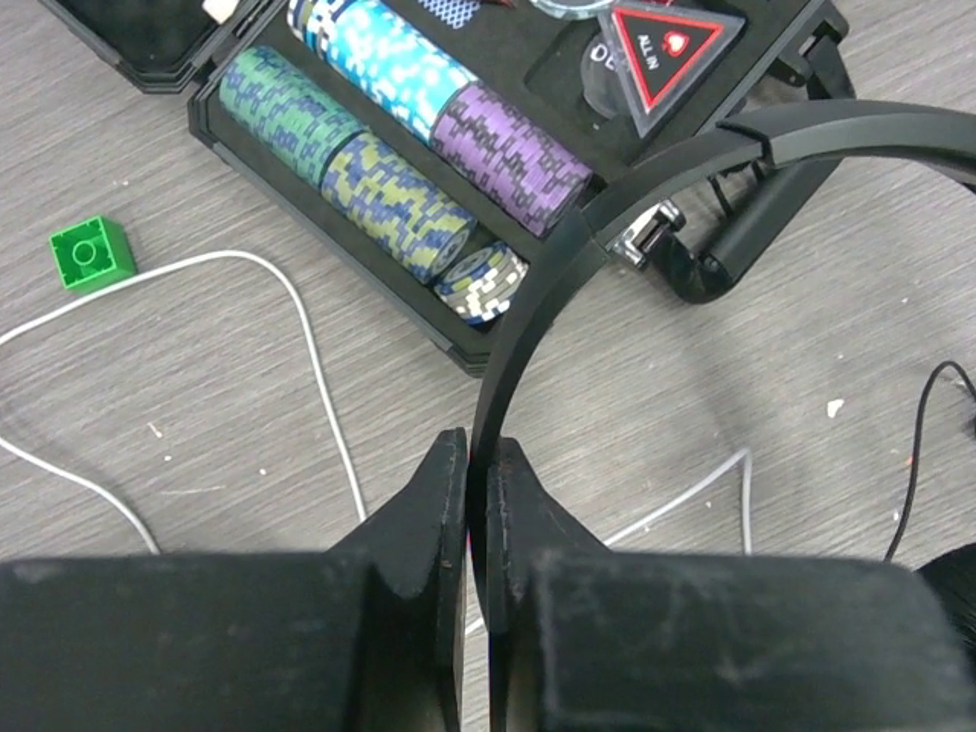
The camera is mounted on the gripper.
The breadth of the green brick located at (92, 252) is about 0.04 m.
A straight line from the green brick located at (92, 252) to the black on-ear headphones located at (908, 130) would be 0.39 m long.
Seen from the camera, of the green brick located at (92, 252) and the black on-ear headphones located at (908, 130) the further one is the green brick.
